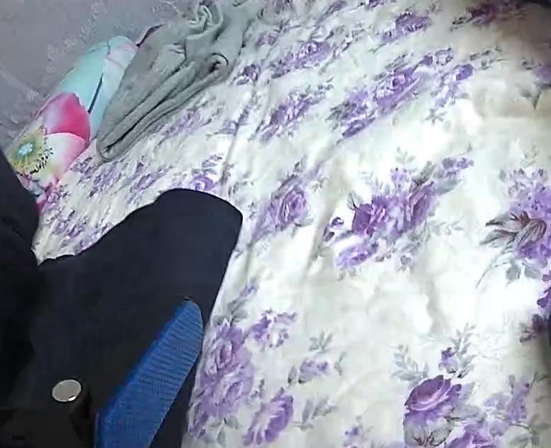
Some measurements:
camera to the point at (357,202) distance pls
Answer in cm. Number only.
18.7
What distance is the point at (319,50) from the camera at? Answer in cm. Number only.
35.5
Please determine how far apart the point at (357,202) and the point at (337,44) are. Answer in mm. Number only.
206
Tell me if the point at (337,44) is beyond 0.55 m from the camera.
No.
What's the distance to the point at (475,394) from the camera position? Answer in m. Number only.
0.100
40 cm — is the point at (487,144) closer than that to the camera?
Yes.
